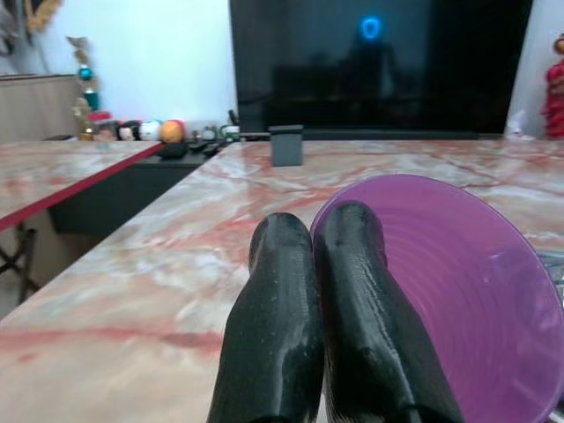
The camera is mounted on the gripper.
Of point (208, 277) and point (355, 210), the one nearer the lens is point (355, 210).
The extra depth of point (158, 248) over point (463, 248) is 31 centimetres.
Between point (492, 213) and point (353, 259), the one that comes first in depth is point (353, 259).
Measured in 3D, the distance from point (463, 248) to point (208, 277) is 29 centimetres.
